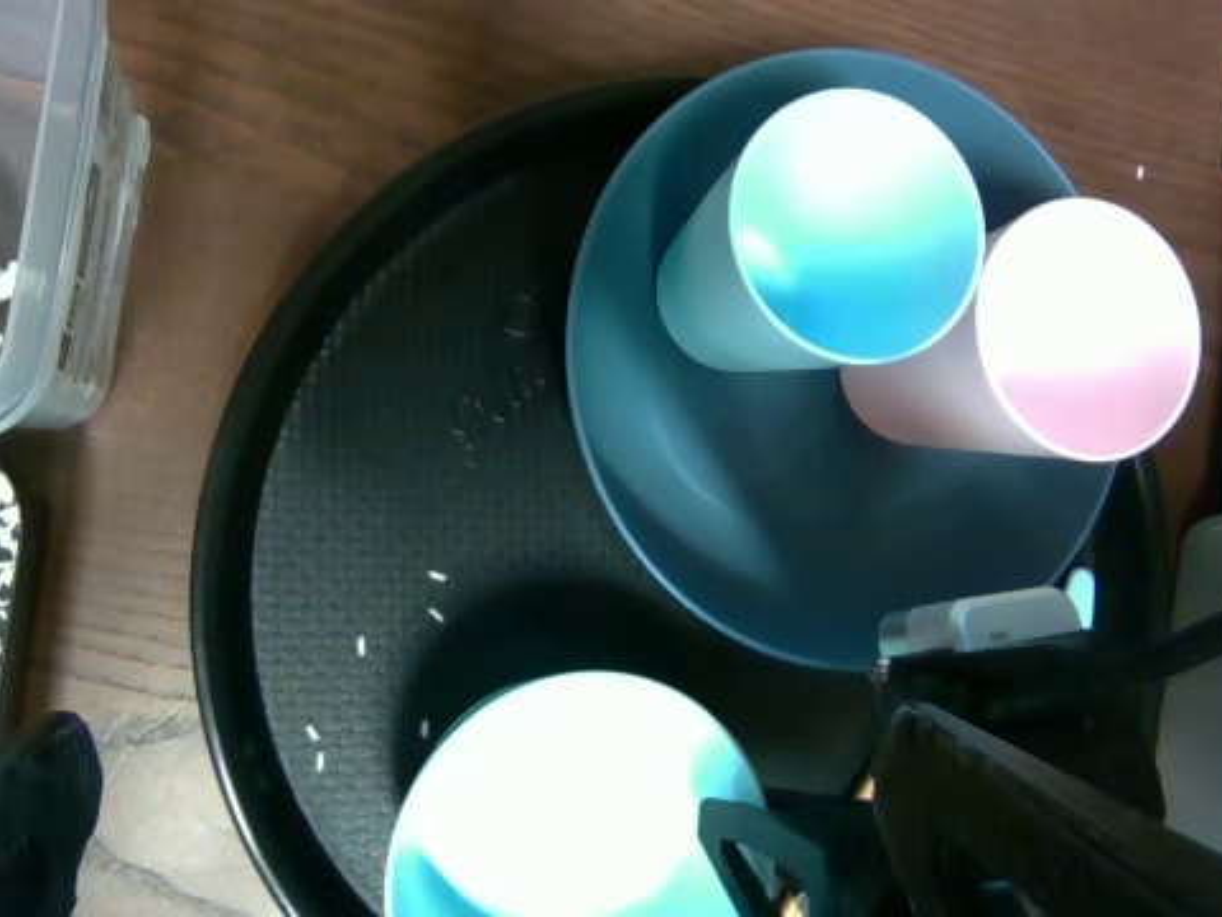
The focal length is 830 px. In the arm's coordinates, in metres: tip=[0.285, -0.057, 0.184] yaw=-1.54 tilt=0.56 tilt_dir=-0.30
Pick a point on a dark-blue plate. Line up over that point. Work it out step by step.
Dark-blue plate: at (808, 526)
Going straight down, the gripper lands at: (374, 595)
Error right in the picture ≈ 0.158 m
Error up in the picture ≈ 0.025 m
Picture right, in the arm's axes = (cos(yaw), sin(yaw)) = (cos(-1.54), sin(-1.54)) = (0.031, -1.000)
Picture up, in the arm's axes = (-sin(yaw), cos(yaw)) = (1.000, 0.031)
Move = error right × picture right + error up × picture up = 0.158 × (0.031, -1.000) + 0.025 × (1.000, 0.031) = (0.030, -0.157) m
Goal = tip + move = (0.285, -0.057) + (0.030, -0.157) = (0.315, -0.214) m
Length of the move = √(0.030² + (-0.157)²) = 0.160 m
Lined up already (within 0.02 m)? 0.160 ≥ 0.02, so no
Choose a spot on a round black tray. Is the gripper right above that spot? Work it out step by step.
Round black tray: at (400, 500)
Going straight down, the gripper lands at: (374, 595)
Error right in the picture ≈ 0.008 m
Error up in the picture ≈ 0.033 m
Picture right, in the arm's axes = (cos(yaw), sin(yaw)) = (cos(-1.54), sin(-1.54)) = (0.031, -1.000)
Picture up, in the arm's axes = (-sin(yaw), cos(yaw)) = (1.000, 0.031)
Move = error right × picture right + error up × picture up = 0.008 × (0.031, -1.000) + 0.033 × (1.000, 0.031) = (0.033, -0.007) m
Goal = tip + move = (0.285, -0.057) + (0.033, -0.007) = (0.318, -0.064) m
Length of the move = √(0.033² + (-0.007)²) = 0.034 m
Lined up (within 0.02 m)? 0.034 ≥ 0.02, so no
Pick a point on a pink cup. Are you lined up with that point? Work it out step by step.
Pink cup: at (1057, 378)
Going straight down, the gripper lands at: (374, 595)
Error right in the picture ≈ 0.186 m
Error up in the picture ≈ 0.068 m
Picture right, in the arm's axes = (cos(yaw), sin(yaw)) = (cos(-1.54), sin(-1.54)) = (0.031, -1.000)
Picture up, in the arm's axes = (-sin(yaw), cos(yaw)) = (1.000, 0.031)
Move = error right × picture right + error up × picture up = 0.186 × (0.031, -1.000) + 0.068 × (1.000, 0.031) = (0.074, -0.184) m
Goal = tip + move = (0.285, -0.057) + (0.074, -0.184) = (0.359, -0.241) m
Length of the move = √(0.074² + (-0.184)²) = 0.198 m
Lined up (within 0.02 m)? 0.198 ≥ 0.02, so no
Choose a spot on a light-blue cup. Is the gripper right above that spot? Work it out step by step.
Light-blue cup: at (821, 268)
Going straight down, the gripper lands at: (374, 595)
Error right in the picture ≈ 0.141 m
Error up in the picture ≈ 0.111 m
Picture right, in the arm's axes = (cos(yaw), sin(yaw)) = (cos(-1.54), sin(-1.54)) = (0.031, -1.000)
Picture up, in the arm's axes = (-sin(yaw), cos(yaw)) = (1.000, 0.031)
Move = error right × picture right + error up × picture up = 0.141 × (0.031, -1.000) + 0.111 × (1.000, 0.031) = (0.115, -0.138) m
Goal = tip + move = (0.285, -0.057) + (0.115, -0.138) = (0.400, -0.195) m
Length of the move = √(0.115² + (-0.138)²) = 0.180 m
Lined up (within 0.02 m)? 0.180 ≥ 0.02, so no
